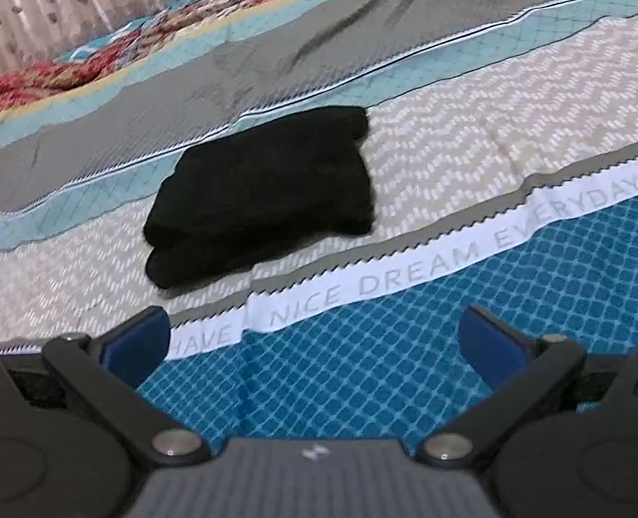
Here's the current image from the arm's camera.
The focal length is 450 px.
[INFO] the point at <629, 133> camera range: 32 cm
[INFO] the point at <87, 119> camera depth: 76 cm
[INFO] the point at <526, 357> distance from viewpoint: 9 cm
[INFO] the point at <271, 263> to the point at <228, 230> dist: 5 cm
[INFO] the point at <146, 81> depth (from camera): 76 cm
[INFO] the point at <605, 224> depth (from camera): 27 cm
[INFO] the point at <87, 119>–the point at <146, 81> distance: 14 cm
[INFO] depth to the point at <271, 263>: 40 cm
